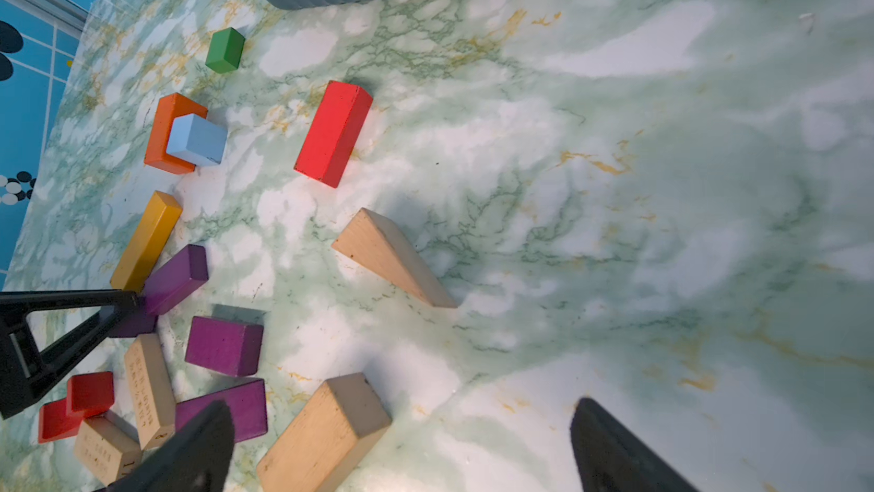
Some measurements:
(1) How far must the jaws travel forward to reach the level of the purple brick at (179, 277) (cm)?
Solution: 15.5
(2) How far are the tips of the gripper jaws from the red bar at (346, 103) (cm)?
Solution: 17.0
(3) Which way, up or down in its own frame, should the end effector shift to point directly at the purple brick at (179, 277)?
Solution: down
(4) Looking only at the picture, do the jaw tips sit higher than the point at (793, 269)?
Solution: no
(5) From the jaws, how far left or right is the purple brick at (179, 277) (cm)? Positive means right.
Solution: -16.3
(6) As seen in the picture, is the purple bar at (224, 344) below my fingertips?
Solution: no
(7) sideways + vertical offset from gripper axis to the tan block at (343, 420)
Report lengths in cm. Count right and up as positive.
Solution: -2.2, -5.3
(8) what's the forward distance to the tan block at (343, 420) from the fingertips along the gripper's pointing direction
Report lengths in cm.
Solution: 3.6
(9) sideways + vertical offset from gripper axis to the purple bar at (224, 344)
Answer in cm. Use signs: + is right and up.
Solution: -10.7, -7.7
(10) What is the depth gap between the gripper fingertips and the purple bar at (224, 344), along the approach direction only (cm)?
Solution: 10.0
